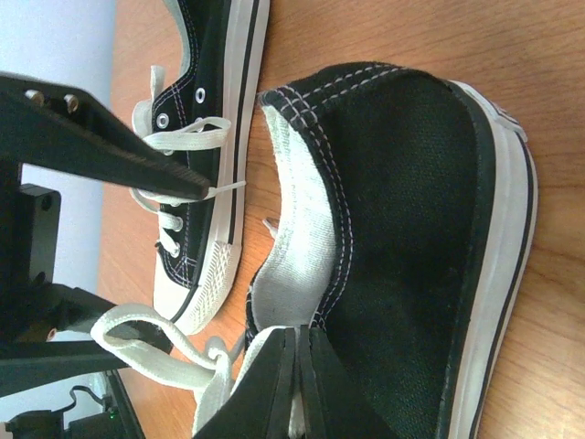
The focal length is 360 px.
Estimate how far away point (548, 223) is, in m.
0.102
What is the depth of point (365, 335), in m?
0.114
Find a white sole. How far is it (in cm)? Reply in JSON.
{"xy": [508, 246], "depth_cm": 9.3}
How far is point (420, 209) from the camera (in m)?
0.096
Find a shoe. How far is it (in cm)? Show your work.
Location: (407, 174)
Edge pixels: (274, 242), (526, 260)
Size in pixels = √((526 − 274)² + (260 − 242)²) = 253 px
Real size ≈ 7.4 cm
Depth = focal length × real size / size in pixels = 360 × 7.4 / 253 = 10.5 cm
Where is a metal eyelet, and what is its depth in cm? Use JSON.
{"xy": [163, 118], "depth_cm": 23.2}
